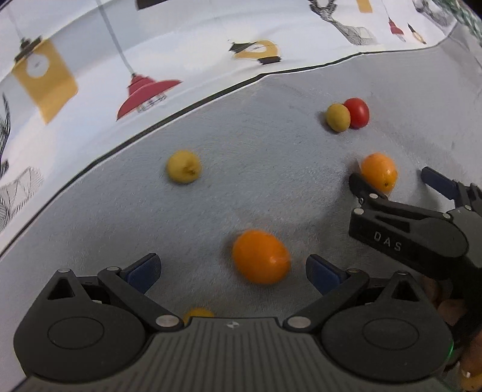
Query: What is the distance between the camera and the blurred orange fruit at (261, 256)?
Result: It's about 0.134 metres away.
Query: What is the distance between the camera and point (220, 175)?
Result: It's about 0.177 metres away.
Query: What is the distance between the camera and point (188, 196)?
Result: It's about 0.170 metres away.
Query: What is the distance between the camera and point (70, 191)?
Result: It's about 0.171 metres away.
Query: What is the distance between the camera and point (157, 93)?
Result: It's about 0.212 metres away.
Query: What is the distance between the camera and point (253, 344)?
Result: It's about 0.051 metres away.
